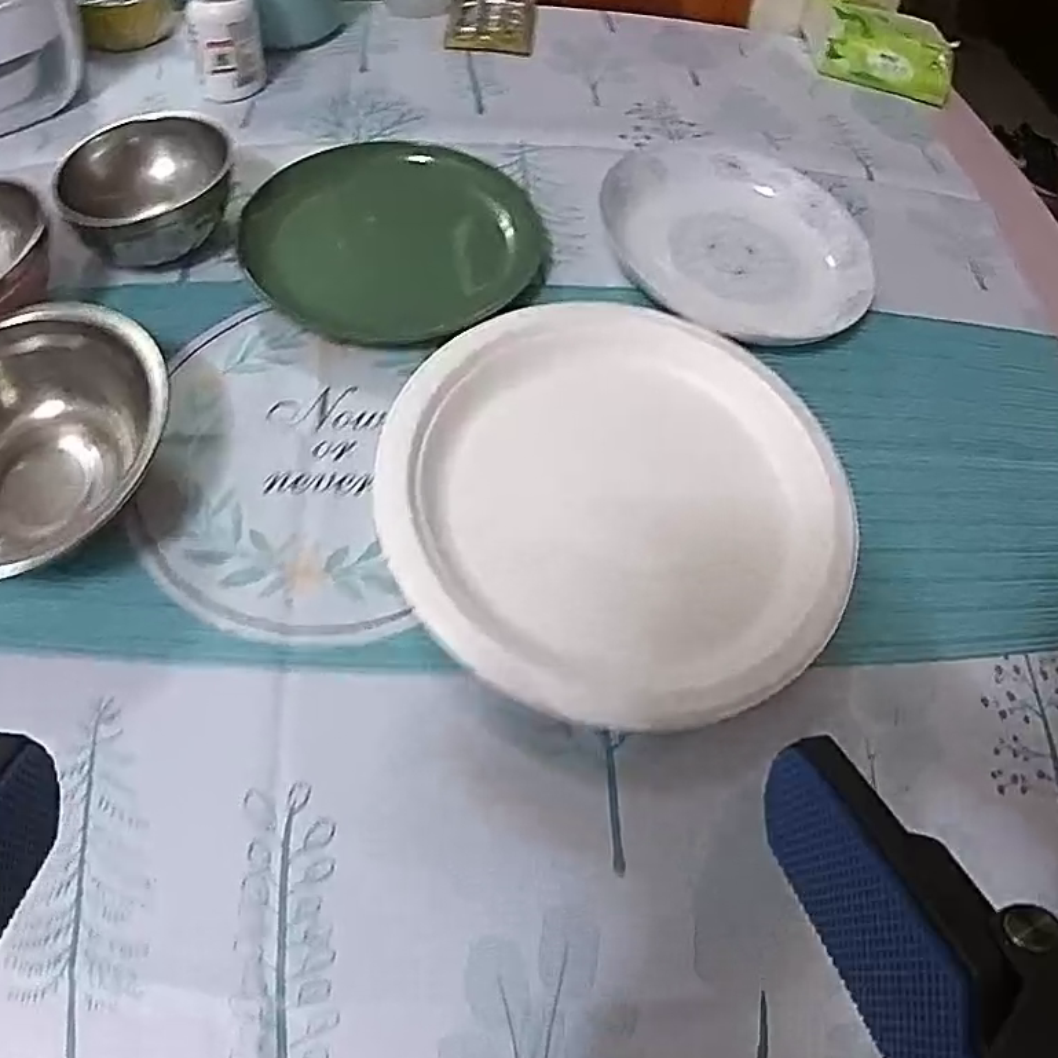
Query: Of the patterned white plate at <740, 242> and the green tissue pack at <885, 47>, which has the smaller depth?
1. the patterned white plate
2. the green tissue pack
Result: 1
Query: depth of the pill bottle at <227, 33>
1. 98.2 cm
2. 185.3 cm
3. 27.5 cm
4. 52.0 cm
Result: 4
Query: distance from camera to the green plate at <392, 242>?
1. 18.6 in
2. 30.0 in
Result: 1
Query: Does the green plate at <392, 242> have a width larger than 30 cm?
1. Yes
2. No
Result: 2
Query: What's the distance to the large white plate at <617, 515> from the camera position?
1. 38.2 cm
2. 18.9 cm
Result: 1
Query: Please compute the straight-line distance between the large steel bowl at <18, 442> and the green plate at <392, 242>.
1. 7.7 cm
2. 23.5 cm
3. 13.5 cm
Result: 2
